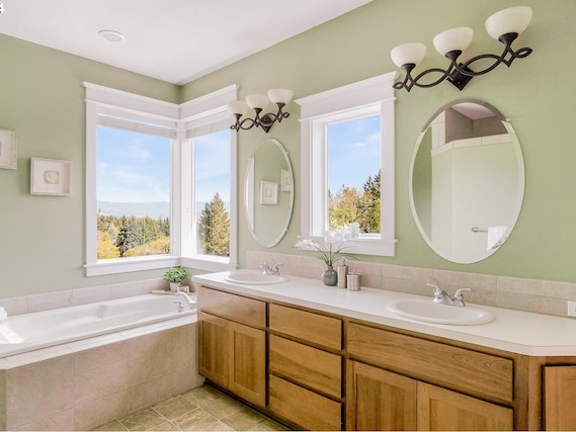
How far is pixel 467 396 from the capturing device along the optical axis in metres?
1.50

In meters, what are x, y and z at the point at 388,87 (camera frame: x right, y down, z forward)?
(0.65, -0.83, 2.33)

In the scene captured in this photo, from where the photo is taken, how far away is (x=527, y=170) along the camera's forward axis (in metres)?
1.85

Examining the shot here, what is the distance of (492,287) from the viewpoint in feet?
6.31

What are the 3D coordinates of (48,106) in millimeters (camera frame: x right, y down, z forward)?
(-2059, -938, 3034)

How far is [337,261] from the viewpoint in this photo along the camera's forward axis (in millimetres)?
2570

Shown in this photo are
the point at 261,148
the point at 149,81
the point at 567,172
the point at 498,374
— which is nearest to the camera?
the point at 498,374

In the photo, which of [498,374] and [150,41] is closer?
[498,374]

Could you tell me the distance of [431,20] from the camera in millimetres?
2174

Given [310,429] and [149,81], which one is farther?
[149,81]

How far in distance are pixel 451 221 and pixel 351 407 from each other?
117 centimetres

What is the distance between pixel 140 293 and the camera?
3.61 m

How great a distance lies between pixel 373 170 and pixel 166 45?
204 cm

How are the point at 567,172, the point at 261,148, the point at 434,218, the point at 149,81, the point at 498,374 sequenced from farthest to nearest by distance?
1. the point at 149,81
2. the point at 261,148
3. the point at 434,218
4. the point at 567,172
5. the point at 498,374

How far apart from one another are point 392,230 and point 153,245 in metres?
2.63

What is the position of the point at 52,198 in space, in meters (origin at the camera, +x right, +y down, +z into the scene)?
(-2.05, -0.15, 3.07)

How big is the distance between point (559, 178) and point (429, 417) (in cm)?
129

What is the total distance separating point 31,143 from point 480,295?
3.49 metres

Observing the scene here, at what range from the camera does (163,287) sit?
3.79m

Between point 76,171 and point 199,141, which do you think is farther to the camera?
point 199,141

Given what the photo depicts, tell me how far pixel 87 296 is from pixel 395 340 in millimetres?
2821

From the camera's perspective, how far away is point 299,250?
9.40 ft

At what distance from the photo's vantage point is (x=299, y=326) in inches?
82.3
